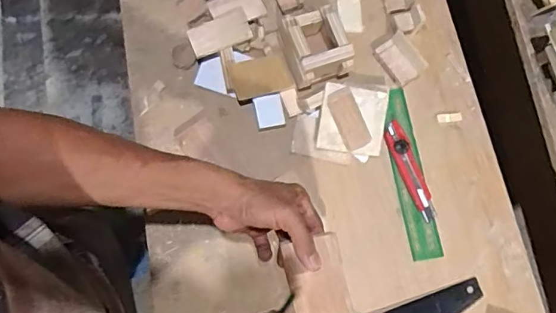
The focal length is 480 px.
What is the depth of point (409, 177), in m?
0.673
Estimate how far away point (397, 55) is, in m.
0.705
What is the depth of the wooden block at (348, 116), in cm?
67.1
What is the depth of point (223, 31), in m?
0.693
